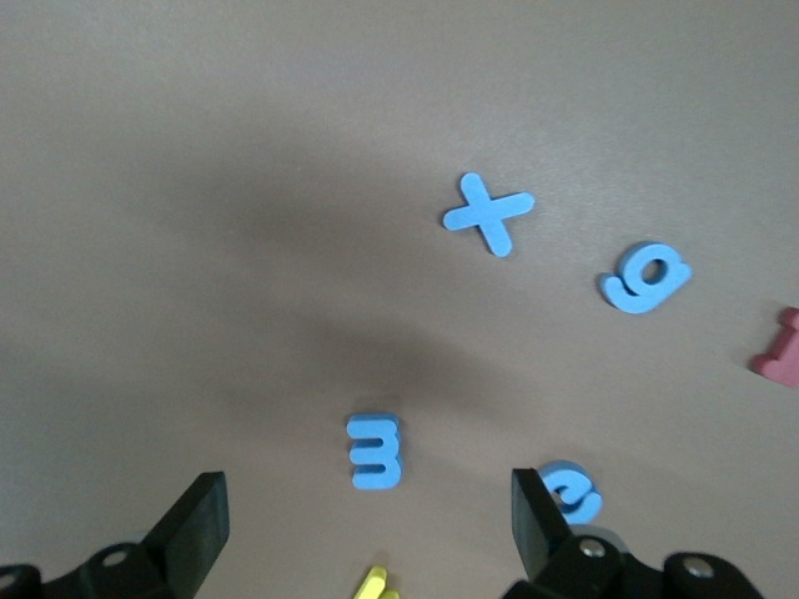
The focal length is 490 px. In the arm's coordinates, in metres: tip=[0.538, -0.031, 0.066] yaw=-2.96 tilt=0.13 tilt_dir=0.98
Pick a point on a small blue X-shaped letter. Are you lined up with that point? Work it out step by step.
Small blue X-shaped letter: pixel (483, 212)
Going straight down, the gripper lands at: (391, 397)
Gap right in the picture ~ 0.041 m
Gap up in the picture ~ 0.086 m
Picture right, in the arm's axes = (cos(yaw), sin(yaw)) = (cos(-2.96), sin(-2.96)) = (-0.984, -0.181)
Picture up, in the arm's axes = (-sin(yaw), cos(yaw)) = (0.181, -0.984)
Move = gap right * picture right + gap up * picture up = 0.041 * (-0.984, -0.181) + 0.086 * (0.181, -0.984) = (-0.025, -0.092) m
Goal = tip + move = (0.538, -0.031) + (-0.025, -0.092) = (0.513, -0.123) m
Distance to move = sqrt((-0.025)**2 + (-0.092)**2) = 0.095 m
Lined up (within 0.02 m)? 0.095 >= 0.02, so no
